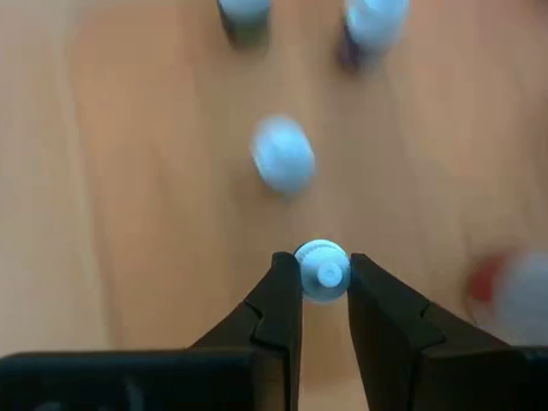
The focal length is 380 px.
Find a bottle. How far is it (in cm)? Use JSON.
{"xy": [377, 6], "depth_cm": 11.3}
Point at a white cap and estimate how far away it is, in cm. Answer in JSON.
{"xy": [323, 258], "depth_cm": 10.1}
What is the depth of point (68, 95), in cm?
14.7
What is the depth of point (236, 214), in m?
0.146
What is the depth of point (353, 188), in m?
0.147
